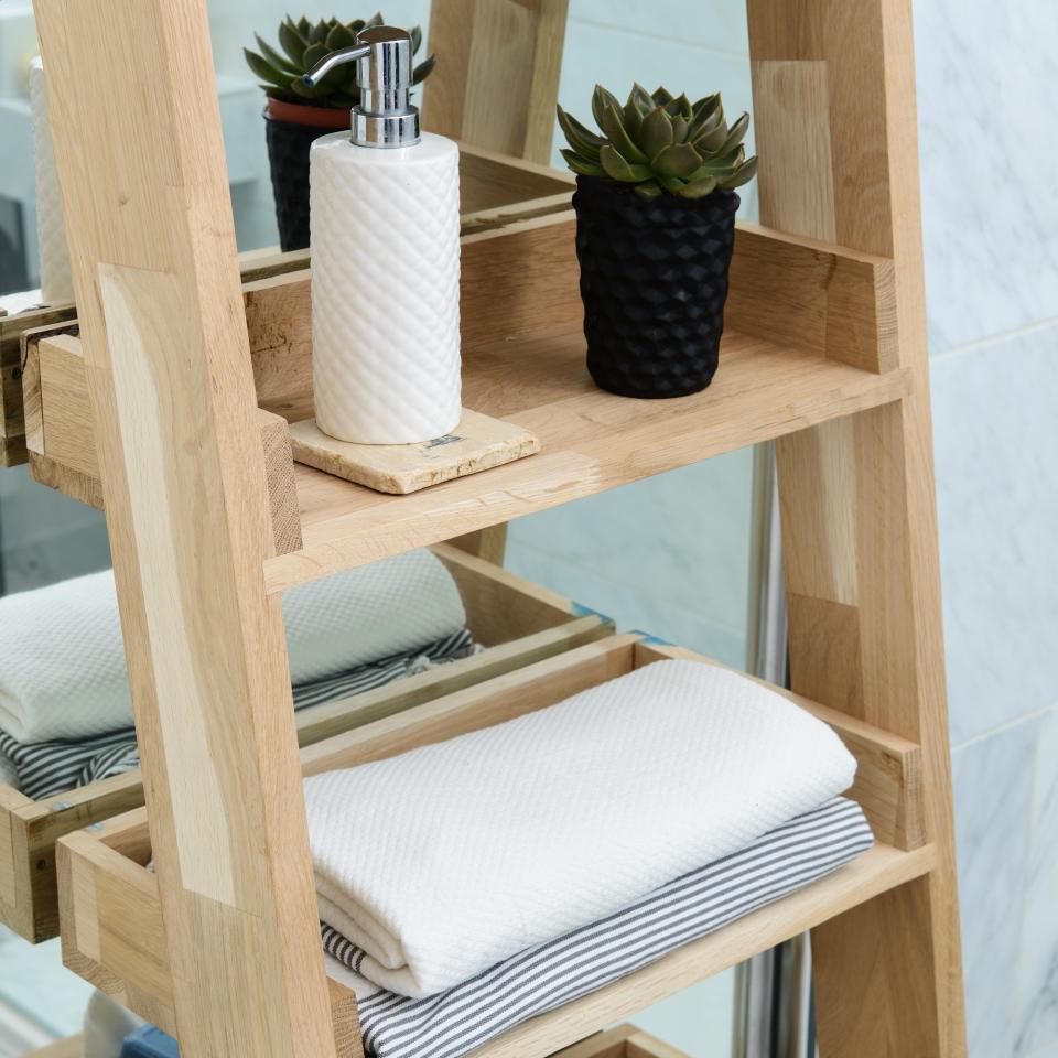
Given 900 millimetres, is the soap dispenser nozzle at <377, 86> nearer the camera than that? -> no
How do the black pot with bumpy texture at <652, 287> and point <92, 45> compare, which is closer to the camera? Reply in plain English. -> Measured from the camera, the closer of the black pot with bumpy texture at <652, 287> and point <92, 45> is point <92, 45>.
what depth is the travertine coaster at <413, 459> at
Reply in plain English. -> Looking through the camera, the travertine coaster at <413, 459> is about 1143 millimetres away.
Q: distance between the travertine coaster at <413, 459> and the black pot with bumpy texture at <652, 287>? Reply in plain English. -> Measured in 3D, the distance from the travertine coaster at <413, 459> to the black pot with bumpy texture at <652, 287> is 162 millimetres.
What's the distance to the white ceramic soap dispenser at <384, 258> from the camera position? Reply in plain English. -> The camera's distance to the white ceramic soap dispenser at <384, 258> comes out to 1129 millimetres.
camera to the folded white towel at <557, 816> distance pls
Reply in plain English. -> The scene depth at the folded white towel at <557, 816> is 1234 millimetres.
Tell me if point <964, 449> is nearer to the camera than 3000 millimetres. -> yes
